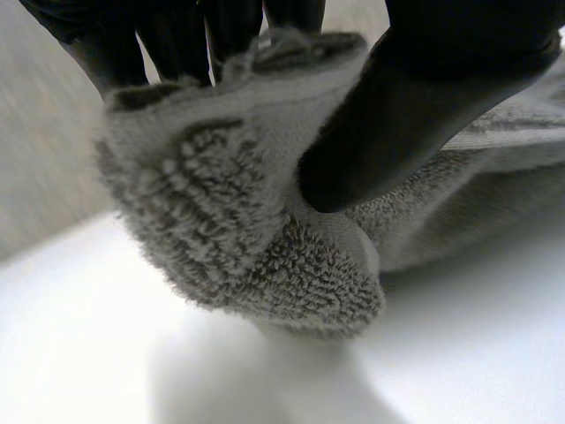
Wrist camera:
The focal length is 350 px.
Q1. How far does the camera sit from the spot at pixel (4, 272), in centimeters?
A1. 53.4 centimeters

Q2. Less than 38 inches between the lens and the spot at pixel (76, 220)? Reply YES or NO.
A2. YES

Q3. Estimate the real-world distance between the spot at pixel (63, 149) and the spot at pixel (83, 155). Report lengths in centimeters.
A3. 3.1 centimeters

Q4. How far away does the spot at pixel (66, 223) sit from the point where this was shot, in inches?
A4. 24.0 inches

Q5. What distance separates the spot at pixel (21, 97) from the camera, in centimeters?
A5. 53.8 centimeters

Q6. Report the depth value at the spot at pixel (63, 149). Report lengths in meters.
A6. 0.582 meters

